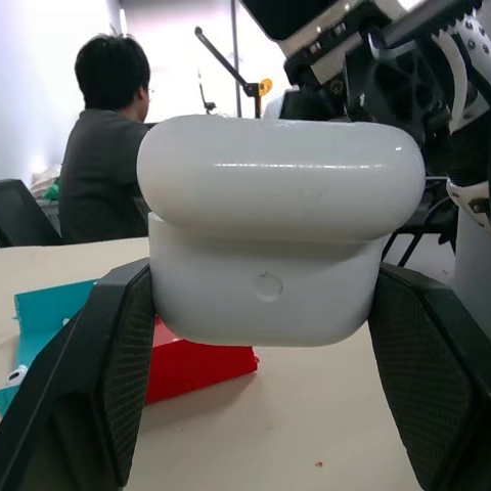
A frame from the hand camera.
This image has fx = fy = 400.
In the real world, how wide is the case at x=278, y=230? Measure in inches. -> 2
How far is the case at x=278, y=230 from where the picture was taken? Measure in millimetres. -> 77
